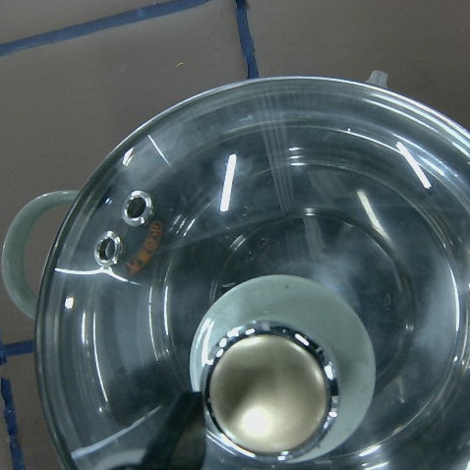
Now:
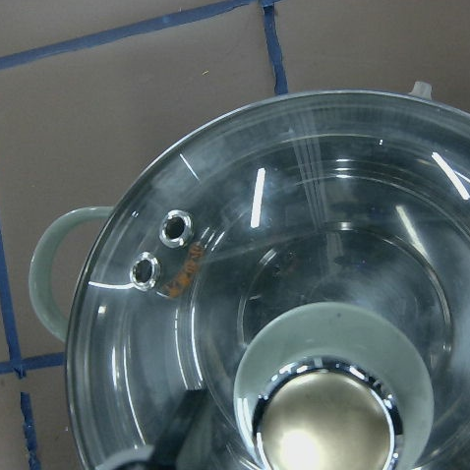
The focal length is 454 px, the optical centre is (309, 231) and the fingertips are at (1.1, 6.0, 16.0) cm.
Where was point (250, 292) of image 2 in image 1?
[221, 276]
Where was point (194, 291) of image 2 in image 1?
[165, 275]
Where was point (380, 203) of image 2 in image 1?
[345, 189]
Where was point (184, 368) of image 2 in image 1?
[157, 350]
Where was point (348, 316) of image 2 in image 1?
[296, 287]
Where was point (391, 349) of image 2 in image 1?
[336, 318]
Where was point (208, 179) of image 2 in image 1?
[172, 163]
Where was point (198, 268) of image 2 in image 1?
[169, 252]
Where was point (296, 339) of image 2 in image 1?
[247, 307]
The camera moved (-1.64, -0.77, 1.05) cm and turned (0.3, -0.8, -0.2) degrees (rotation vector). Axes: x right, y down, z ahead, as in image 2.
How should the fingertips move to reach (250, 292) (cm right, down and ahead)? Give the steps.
In image 1: (221, 276)
Lens distortion: small
With the camera's turn undone = (221, 276) rotated by (-0.3, 0.8, 0.2) degrees = (227, 278)
Disparity in x = 227 - 250 = -23 px
Pixels from centre = 227 - 309 = -82 px
Depth = (focal length × move right - pixels from centre × move ahead) / disparity = (454 × (-1.64) - (-82) × 1.05) / (-23) = (-744.56 - (-86.1)) / (-23) = -658.46 / (-23) = 28.6 cm
Right of the camera = (x - centre x) × depth / focal length = (250 - 309) × 28.6 / 454 = -3.7 cm
Down from the camera = (y - centre y) × depth / focal length = (292 - 231) × 28.6 / 454 = 3.8 cm
Offset = (right, down, depth) - fingertips = (-3.7, 3.8, 28.6) - (1.1, 6.0, 16.0) = (-4.8, -2.2, 12.6) cm
Between the fingers? no
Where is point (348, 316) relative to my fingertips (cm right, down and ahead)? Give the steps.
In image 1: (296, 287)
Lens distortion: small
With the camera's turn undone = (296, 287) rotated by (-0.3, 0.8, 0.2) degrees = (302, 289)
Disparity in x = 302 - 348 = -46 px
Pixels from centre = 302 - 309 = -7 px
Depth = (focal length × move right - pixels from centre × move ahead) / disparity = (454 × (-1.64) - (-7) × 1.05) / (-46) = (-744.56 - (-7.35)) / (-46) = -737.21 / (-46) = 16.0 cm
Right of the camera = (x - centre x) × depth / focal length = (348 - 309) × 16.0 / 454 = 1.4 cm
Down from the camera = (y - centre y) × depth / focal length = (316 - 231) × 16.0 / 454 = 3.0 cm
Offset = (right, down, depth) - fingertips = (1.4, 3.0, 16.0) - (1.1, 6.0, 16.0) = (0.3, -3.0, 0.0) cm
Between the fingers? no
